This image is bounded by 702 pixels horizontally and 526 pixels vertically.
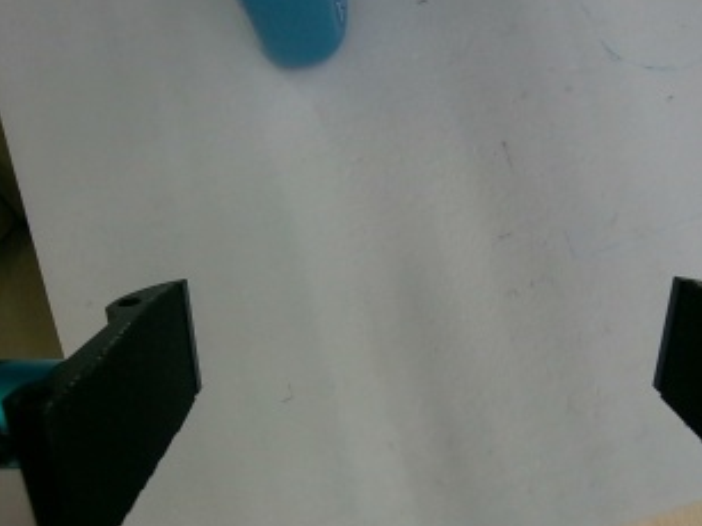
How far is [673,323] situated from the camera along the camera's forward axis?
0.091 meters

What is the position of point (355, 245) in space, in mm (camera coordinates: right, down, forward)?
(2, -8, 241)

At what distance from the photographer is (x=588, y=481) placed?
0.223 m

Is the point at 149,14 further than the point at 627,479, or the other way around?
the point at 149,14

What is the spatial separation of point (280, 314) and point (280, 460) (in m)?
0.069

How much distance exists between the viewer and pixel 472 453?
8.98 inches

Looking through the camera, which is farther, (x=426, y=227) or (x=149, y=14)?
(x=149, y=14)

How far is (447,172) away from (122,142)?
0.164 m

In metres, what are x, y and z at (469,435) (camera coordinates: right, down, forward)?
(0.056, 0.081, 0.229)

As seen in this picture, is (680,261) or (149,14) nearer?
(680,261)

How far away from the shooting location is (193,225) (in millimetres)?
248

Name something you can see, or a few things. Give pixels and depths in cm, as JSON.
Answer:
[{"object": "bottle", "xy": [293, 28], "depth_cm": 21.2}]

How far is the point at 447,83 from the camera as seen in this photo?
24.4 cm

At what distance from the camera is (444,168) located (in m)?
0.240

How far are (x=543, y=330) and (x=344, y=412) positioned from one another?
10.2cm

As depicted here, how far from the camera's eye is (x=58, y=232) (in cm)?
25.3

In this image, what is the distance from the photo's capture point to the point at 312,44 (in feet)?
0.749

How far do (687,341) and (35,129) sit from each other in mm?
293
